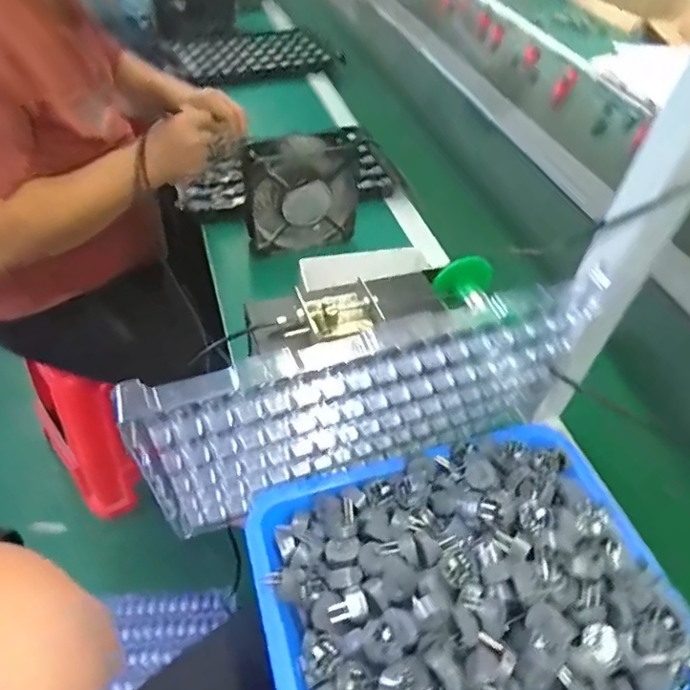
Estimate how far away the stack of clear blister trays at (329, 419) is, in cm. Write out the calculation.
Edge pixels: (118, 426), (597, 308)
Actual span ≈ 41.3 cm
Apparent span = √((597 - 118)² + (426 - 308)²) = 493 px
Focal length ≈ 550 px
Distance = focal length × actual span / apparent span = 550 × 41.3 / 493 = 46.1 cm
